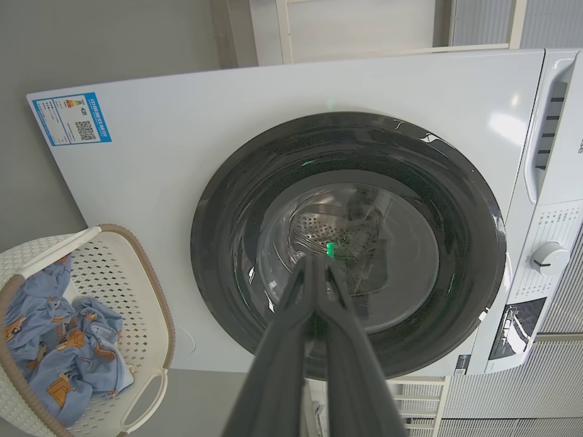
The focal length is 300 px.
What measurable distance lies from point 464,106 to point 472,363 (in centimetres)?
48.6

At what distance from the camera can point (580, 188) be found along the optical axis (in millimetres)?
355

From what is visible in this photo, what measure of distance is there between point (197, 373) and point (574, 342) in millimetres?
1667

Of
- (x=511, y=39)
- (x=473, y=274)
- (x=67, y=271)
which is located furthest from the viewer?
(x=511, y=39)

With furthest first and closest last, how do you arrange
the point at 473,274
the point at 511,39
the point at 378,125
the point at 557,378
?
the point at 557,378 > the point at 511,39 > the point at 473,274 > the point at 378,125

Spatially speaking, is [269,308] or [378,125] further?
[269,308]

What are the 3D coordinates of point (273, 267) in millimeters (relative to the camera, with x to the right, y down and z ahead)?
(-29, 85, 523)

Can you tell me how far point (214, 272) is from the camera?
1.556 ft

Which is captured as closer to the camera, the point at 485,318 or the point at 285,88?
the point at 285,88

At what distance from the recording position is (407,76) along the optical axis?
32.3 centimetres

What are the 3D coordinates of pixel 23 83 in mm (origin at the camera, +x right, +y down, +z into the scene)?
(-374, -189, 432)

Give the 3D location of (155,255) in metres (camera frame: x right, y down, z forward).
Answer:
(-0.224, 0.062, 0.522)

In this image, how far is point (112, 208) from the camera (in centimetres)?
48.6

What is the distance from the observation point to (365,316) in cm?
52.4

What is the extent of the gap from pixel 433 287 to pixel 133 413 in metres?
0.495

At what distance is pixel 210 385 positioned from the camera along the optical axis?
3.166 feet

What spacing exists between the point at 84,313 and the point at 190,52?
0.717 meters

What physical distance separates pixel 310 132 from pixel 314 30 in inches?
29.66

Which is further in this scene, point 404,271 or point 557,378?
point 557,378

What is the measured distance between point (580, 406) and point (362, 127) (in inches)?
88.72

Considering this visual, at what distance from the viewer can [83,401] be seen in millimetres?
440

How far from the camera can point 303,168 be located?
0.391m

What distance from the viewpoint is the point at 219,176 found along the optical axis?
400mm
